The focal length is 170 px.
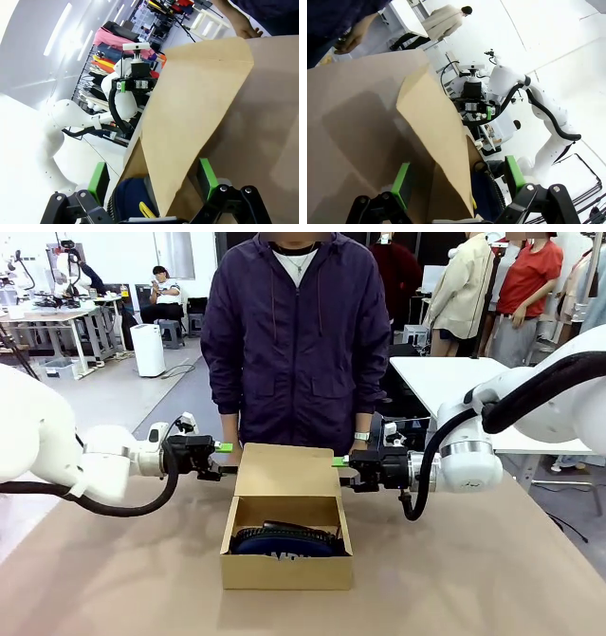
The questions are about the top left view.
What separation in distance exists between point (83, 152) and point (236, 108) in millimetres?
1845

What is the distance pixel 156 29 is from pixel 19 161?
606.6cm

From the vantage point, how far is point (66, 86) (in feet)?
15.718

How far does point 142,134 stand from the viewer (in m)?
0.340

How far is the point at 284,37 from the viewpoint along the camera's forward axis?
0.544 ft

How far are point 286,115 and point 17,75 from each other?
3.084 metres

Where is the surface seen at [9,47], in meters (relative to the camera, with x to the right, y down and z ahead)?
(-1.915, -0.933, 1.610)

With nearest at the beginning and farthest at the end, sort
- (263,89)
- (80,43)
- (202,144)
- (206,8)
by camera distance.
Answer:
1. (202,144)
2. (263,89)
3. (206,8)
4. (80,43)

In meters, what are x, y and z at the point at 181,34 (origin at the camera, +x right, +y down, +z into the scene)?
(0.884, -2.282, 4.313)

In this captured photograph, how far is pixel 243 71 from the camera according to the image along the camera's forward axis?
5.11 inches

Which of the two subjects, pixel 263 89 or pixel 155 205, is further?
pixel 155 205

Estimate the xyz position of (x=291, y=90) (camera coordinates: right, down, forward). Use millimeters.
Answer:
(164, -29, 145)

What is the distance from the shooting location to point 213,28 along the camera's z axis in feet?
7.216

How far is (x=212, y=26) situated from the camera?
2.191 metres

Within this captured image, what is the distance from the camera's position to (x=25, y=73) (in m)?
2.315

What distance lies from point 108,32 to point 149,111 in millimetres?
1712

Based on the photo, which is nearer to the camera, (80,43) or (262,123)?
(262,123)

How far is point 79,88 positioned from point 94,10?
11.052ft

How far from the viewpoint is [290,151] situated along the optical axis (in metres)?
0.127

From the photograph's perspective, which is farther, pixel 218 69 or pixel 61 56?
pixel 61 56

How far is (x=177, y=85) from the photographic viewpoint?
25.0 cm

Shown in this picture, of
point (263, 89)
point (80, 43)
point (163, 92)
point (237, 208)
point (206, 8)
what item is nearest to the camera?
point (237, 208)

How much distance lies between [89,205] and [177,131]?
5.41 inches
